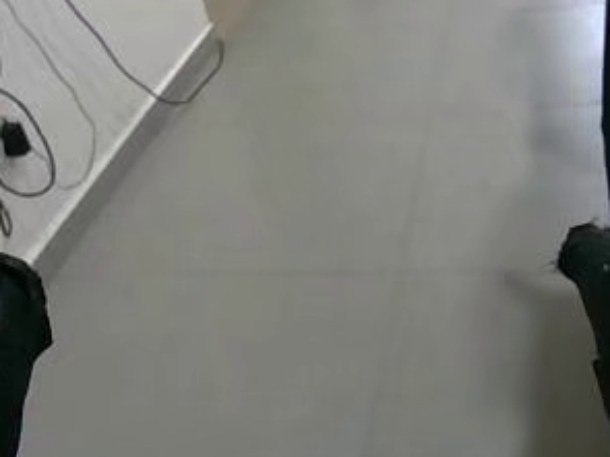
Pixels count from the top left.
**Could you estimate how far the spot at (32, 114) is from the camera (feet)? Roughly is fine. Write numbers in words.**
Five feet

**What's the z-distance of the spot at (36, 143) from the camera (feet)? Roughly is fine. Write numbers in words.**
Five feet

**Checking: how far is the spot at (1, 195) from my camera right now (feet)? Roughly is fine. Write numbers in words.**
Five feet

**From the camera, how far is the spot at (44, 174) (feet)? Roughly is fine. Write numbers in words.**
Five feet

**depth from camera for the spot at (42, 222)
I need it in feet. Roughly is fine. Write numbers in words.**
Five feet

